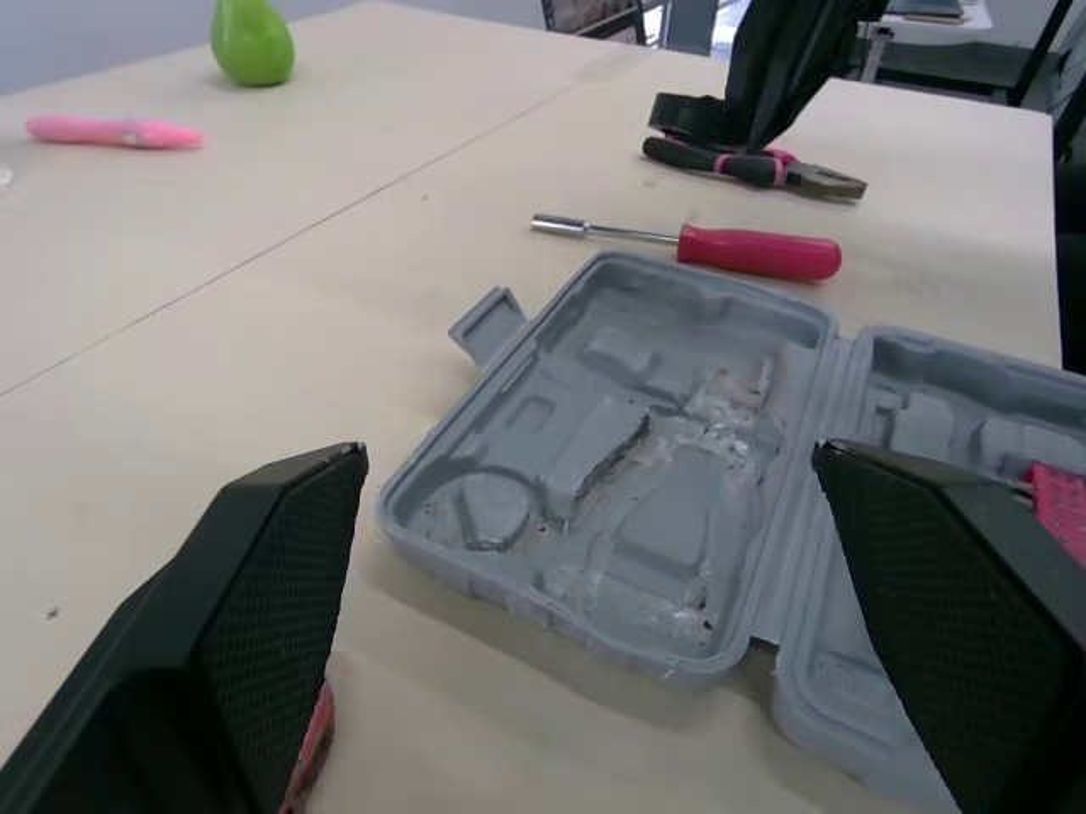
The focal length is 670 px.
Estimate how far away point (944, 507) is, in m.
0.070
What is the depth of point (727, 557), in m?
0.214
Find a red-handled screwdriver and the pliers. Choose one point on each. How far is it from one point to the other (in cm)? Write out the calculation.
Red-handled screwdriver: pixel (730, 250), depth ≈ 36.2 cm
Pliers: pixel (771, 168), depth ≈ 44.9 cm
Gap across the image ≈ 9.3 cm
Depth gap = 44.9 − 36.2 = 8.7 cm
Straight-line distance = √(gap across the image² + depth gap²) = √(9.3² + 8.7²) = 12.7 cm
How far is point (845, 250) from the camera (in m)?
0.393
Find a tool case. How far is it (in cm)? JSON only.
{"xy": [616, 490], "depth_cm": 23.2}
